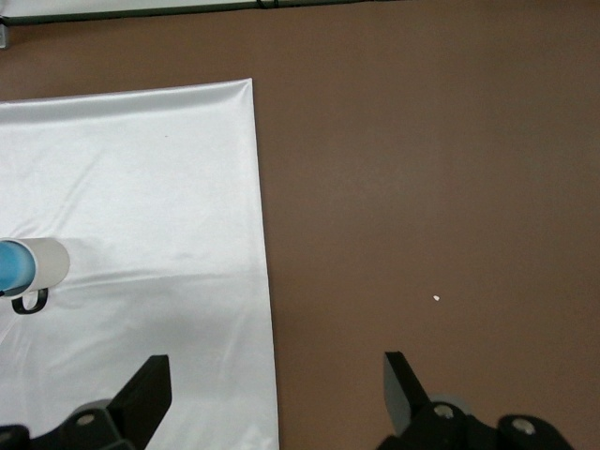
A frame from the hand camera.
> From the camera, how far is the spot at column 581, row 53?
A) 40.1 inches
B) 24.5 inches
B) 24.5 inches
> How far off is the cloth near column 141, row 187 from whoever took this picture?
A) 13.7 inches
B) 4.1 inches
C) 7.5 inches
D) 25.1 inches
D) 25.1 inches
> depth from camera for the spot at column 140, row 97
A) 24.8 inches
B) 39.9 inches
A) 24.8 inches
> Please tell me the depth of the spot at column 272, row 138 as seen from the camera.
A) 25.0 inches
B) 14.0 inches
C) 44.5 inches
A) 25.0 inches
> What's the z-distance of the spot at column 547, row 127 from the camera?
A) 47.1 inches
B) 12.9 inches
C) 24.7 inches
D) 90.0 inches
C) 24.7 inches
